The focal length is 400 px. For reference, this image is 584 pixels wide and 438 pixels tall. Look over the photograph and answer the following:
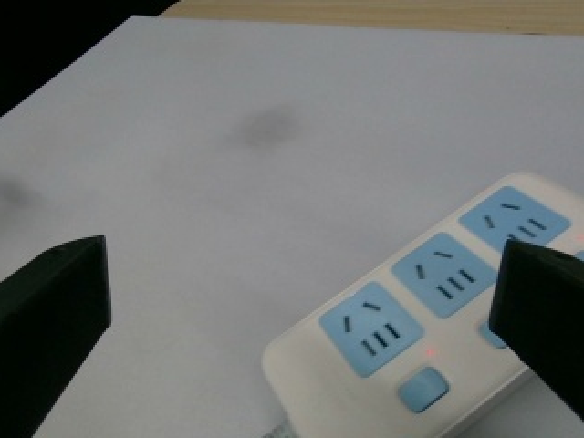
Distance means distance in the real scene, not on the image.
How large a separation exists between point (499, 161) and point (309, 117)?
0.14 meters

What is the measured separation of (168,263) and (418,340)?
17.2cm

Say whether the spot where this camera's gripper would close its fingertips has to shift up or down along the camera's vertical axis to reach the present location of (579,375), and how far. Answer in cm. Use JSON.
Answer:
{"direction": "down", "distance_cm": 2.1}

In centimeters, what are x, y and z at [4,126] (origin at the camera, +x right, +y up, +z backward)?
(-38.5, 12.4, -49.7)

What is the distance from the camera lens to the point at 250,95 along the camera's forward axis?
37.2cm

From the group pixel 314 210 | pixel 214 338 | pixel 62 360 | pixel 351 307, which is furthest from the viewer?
pixel 314 210

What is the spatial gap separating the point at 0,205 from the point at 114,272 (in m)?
0.20

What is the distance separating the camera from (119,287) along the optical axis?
0.881ft

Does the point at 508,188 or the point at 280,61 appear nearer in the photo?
the point at 508,188

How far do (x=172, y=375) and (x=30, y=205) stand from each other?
25.7cm

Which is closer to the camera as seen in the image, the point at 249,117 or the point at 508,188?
the point at 508,188

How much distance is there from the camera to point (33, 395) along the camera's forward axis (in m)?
0.06

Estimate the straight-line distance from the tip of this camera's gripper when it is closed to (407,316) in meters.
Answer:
0.09

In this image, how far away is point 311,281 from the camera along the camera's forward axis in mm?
233

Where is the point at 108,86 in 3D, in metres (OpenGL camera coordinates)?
(-0.230, 0.166, -0.479)

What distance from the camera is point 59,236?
1.056ft

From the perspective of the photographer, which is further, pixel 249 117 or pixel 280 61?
pixel 280 61

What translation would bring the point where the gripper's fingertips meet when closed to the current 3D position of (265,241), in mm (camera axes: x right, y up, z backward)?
(-17, -8, -147)

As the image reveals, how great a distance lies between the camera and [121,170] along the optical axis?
35.6cm

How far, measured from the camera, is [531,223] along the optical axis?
190 millimetres

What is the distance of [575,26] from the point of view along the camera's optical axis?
30.8 centimetres

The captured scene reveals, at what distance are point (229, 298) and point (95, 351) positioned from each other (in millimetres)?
93

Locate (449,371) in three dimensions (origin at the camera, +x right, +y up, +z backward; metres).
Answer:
(0.061, -0.060, -0.160)

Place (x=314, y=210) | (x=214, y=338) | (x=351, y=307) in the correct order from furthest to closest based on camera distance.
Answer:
1. (x=314, y=210)
2. (x=214, y=338)
3. (x=351, y=307)

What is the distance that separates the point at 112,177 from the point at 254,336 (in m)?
0.22

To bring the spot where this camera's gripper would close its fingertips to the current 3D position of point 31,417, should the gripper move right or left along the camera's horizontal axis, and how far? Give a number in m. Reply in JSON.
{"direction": "left", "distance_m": 0.042}

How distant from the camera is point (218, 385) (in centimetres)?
20.9
